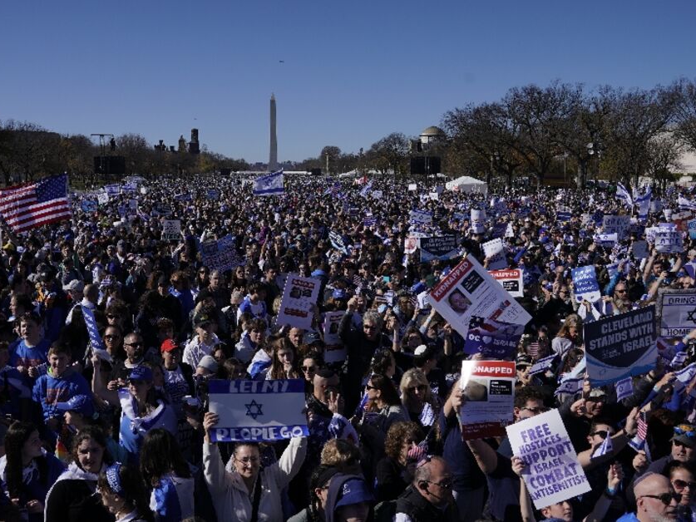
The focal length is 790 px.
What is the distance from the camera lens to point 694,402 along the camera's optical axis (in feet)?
19.7

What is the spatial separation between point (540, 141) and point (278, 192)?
41.9 m

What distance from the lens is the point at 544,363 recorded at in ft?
23.6

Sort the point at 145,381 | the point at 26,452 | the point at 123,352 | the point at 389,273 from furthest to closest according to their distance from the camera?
the point at 389,273
the point at 123,352
the point at 145,381
the point at 26,452

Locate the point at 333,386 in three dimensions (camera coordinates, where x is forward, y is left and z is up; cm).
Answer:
(574, 11, -91)

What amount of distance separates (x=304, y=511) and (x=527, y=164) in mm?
71860

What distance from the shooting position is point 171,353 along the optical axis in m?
6.44

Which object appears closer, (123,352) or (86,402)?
(86,402)

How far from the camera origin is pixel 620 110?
204 feet

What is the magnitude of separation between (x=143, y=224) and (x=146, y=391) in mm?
23485

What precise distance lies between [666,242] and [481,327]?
1083cm

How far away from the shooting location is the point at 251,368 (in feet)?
24.0

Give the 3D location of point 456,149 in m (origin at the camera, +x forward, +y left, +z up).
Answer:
(76.37, -10.27, 10.66)

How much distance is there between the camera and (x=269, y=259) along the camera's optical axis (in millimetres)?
14450

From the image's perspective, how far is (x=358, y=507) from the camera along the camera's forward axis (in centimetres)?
400

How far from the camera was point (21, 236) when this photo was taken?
872 inches

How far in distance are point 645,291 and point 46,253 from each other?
38.4 feet

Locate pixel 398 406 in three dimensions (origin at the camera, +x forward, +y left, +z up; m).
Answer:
(5.68, -0.36, -1.03)

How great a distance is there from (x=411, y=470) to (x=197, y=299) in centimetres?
617

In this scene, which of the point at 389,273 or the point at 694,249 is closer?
the point at 389,273

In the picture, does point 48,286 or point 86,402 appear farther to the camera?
point 48,286

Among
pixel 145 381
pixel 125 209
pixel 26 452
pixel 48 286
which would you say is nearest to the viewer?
pixel 26 452

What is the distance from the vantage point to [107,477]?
4.02m
